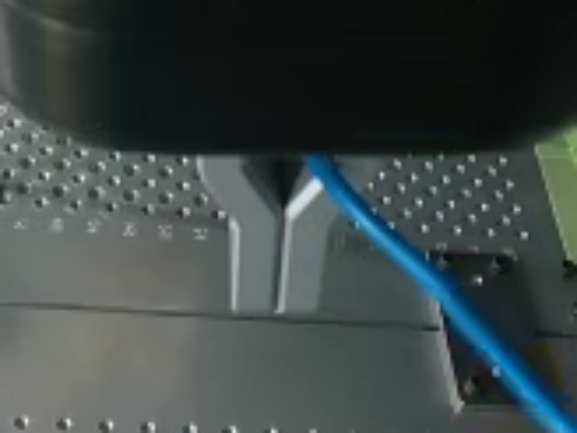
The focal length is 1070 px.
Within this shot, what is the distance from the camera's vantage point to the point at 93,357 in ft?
1.723

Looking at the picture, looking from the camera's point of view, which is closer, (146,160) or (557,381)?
(557,381)

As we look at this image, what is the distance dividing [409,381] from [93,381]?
6.38 inches

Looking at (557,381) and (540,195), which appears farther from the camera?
(540,195)

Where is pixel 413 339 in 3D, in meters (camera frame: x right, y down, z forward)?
(0.066, 0.065, 0.573)

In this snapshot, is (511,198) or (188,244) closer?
(188,244)

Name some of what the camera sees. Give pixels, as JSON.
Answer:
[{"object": "blue cable", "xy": [511, 378]}]

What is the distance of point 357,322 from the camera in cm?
57.4

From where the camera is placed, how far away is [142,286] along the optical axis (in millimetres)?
560

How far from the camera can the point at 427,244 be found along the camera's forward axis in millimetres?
620

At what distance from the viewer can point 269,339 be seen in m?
0.555

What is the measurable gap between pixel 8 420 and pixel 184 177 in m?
0.187

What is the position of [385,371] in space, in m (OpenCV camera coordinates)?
(0.050, 0.080, 0.556)

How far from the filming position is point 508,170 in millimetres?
674

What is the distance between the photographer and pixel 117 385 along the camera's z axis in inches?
20.39

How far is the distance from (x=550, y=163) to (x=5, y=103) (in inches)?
13.31

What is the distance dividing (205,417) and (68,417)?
2.61 inches

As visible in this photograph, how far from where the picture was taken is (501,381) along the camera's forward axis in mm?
562
